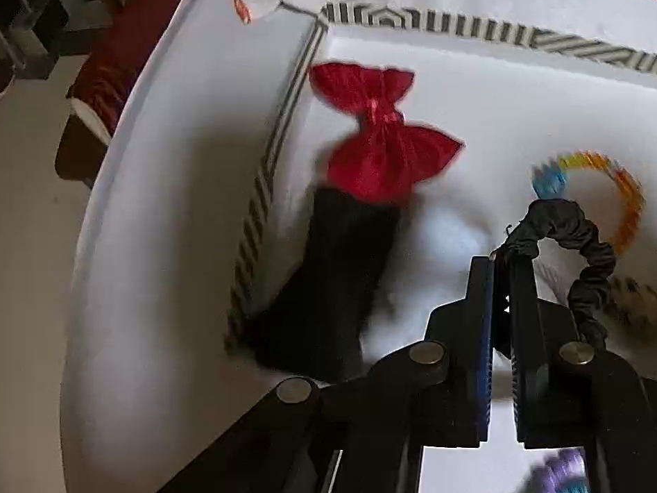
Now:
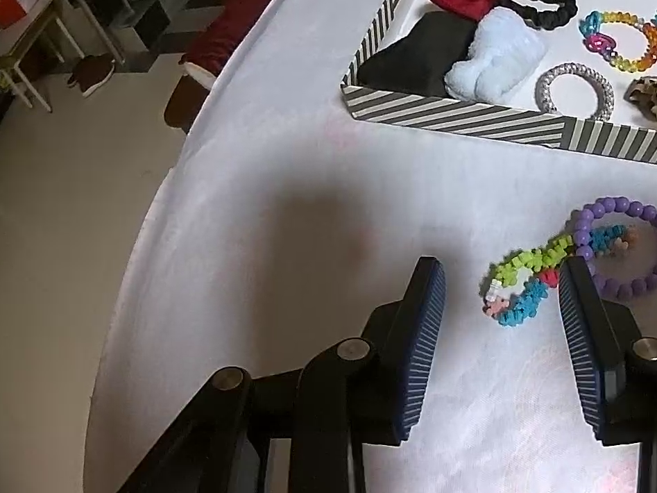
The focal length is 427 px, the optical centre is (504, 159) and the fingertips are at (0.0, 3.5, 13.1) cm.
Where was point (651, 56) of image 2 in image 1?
[628, 228]
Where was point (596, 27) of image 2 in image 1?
[558, 187]
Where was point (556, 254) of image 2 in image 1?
out of view
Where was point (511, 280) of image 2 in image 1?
out of view
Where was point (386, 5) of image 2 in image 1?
[260, 187]
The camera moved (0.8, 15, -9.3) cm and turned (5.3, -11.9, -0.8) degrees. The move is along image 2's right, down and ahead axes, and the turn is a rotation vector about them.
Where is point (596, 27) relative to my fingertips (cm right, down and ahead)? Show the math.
Match in image 1: (558, 187)
Lens distortion: small
Corrected for the turn = (558, 187) rotated by (-5.3, 11.9, 0.8) degrees = (652, 231)
Disparity in y = 231 - 27 = 204 px
Pixels from centre = 231 - 159 = 72 px
Depth = (focal length * move down - pixels from centre * move ahead) / disparity = (427 * 15 - 72 * (-9.3)) / 204 = (6405 - (-669.6)) / 204 = 7074.6 / 204 = 34.7 cm
Right of the camera: about 7.9 cm
Down from the camera: about -11.3 cm
Offset = (right, down, depth) - fingertips = (7.9, -11.3, 34.7) - (0.0, 3.5, 13.1) = (7.9, -14.8, 21.6) cm
Would closing now pinch that exact spot? no
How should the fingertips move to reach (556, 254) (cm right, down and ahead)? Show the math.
Match in image 1: out of view, so can't triangulate
Depth by eye: about 23.2 cm
Right of the camera: about 2.9 cm
Down from the camera: about 5.3 cm
Offset = (right, down, depth) - fingertips = (2.9, 5.3, 23.2) - (0.0, 3.5, 13.1) = (2.9, 1.8, 10.1) cm
Would closing now pinch that exact spot? no
